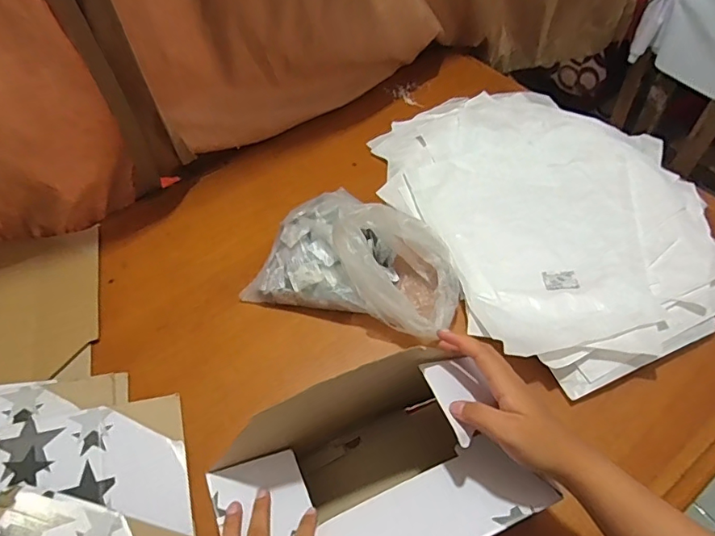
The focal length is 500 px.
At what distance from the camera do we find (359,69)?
2.886 ft

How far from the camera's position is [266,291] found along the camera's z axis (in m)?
0.656

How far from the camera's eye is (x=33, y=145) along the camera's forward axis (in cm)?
62.3

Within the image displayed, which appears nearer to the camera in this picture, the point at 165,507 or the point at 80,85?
the point at 165,507

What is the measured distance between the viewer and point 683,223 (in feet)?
2.215

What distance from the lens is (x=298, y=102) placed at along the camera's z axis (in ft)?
2.805

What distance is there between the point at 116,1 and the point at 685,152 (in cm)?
162.7

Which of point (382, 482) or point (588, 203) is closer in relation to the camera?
point (382, 482)

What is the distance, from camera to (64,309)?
2.218ft

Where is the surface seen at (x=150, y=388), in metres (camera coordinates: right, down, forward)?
(-0.254, 0.148, 0.608)

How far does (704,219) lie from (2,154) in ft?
3.006

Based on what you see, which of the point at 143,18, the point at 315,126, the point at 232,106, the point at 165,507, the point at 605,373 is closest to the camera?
the point at 165,507

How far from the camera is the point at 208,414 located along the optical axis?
0.592 metres

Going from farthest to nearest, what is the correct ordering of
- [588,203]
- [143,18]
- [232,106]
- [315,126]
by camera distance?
[315,126] > [232,106] > [588,203] > [143,18]

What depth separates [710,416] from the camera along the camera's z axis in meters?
0.564

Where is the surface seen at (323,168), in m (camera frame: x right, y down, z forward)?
(-0.058, -0.167, 0.832)

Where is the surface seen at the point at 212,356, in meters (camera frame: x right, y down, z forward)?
(-0.187, 0.114, 0.641)

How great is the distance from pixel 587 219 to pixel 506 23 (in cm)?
54.9

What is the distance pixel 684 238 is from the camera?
2.148 feet

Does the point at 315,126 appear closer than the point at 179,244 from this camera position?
No

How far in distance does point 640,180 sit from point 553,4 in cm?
51.4

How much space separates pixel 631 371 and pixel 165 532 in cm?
53.9

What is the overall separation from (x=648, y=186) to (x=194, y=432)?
2.312 ft
